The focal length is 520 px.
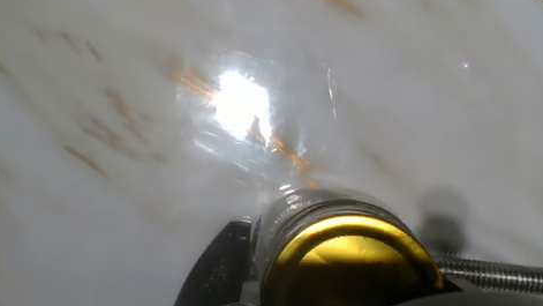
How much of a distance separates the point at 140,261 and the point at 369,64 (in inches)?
6.99

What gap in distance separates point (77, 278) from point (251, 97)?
145mm

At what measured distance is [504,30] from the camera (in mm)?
316

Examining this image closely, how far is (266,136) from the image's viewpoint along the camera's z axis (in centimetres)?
30.7

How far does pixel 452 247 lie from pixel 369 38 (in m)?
0.133

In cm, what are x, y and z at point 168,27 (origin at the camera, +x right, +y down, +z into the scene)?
(-6.0, -7.4, 30.7)

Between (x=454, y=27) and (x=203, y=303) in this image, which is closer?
(x=203, y=303)

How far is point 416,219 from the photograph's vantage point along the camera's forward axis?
0.309 m

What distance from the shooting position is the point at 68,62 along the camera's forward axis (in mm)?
303

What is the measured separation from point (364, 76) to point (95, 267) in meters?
0.193

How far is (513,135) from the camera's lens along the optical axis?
1.030 ft

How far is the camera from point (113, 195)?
301 millimetres

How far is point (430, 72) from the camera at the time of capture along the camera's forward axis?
313 mm

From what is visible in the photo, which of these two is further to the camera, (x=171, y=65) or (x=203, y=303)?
(x=171, y=65)

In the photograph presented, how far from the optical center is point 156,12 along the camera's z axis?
307mm

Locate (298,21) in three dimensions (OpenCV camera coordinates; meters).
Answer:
(0.016, -0.078, 0.310)

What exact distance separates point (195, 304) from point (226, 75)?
5.15 inches

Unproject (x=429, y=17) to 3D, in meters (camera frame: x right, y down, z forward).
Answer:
(0.094, -0.080, 0.314)

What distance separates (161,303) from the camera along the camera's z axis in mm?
299

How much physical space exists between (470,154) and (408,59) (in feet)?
0.220

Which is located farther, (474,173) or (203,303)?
(474,173)
